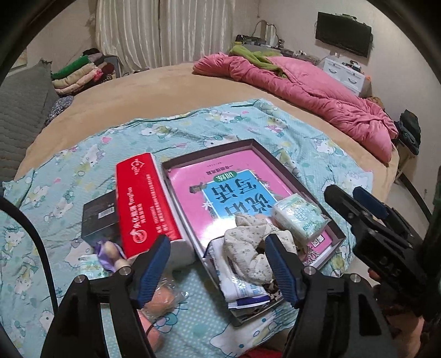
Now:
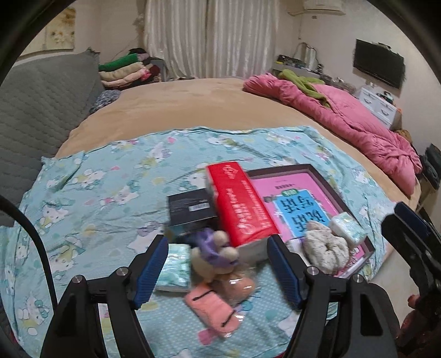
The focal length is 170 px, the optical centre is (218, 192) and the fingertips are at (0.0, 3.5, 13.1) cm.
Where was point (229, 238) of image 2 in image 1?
[122, 248]
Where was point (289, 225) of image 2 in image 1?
[221, 218]
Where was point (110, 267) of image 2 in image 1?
[53, 282]
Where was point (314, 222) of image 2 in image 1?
[242, 215]
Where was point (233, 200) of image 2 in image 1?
[131, 202]
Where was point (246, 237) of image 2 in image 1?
[137, 246]
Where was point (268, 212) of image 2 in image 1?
[171, 211]
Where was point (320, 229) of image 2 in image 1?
[249, 224]
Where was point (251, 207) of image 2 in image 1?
[149, 207]
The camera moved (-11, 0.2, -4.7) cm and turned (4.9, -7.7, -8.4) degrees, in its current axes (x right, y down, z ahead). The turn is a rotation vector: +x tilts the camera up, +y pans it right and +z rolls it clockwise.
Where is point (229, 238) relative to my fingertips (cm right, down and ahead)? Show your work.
In image 1: (122, 248)
Lens distortion: too large to triangulate
Depth ≈ 22.2 cm
Right of the camera = (x - centre x) * depth / focal length = (229 - 218) * 22.2 / 170 = 1.4 cm
Down from the camera = (y - centre y) * depth / focal length = (238 - 192) * 22.2 / 170 = 6.0 cm
From the fingertips = (right, down, depth) - fingertips = (1.4, 6.0, 22.2) - (0.0, 3.5, 13.1) = (1.4, 2.5, 9.1) cm
Between the fingers? no
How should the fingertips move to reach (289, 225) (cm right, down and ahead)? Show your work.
In image 1: (221, 218)
Lens distortion: too large to triangulate
Depth ≈ 31.9 cm
Right of the camera ≈ 14.3 cm
Down from the camera ≈ 6.8 cm
From the fingertips = (right, down, depth) - fingertips = (14.3, 6.8, 31.9) - (0.0, 3.5, 13.1) = (14.3, 3.3, 18.8) cm
Between the fingers? no
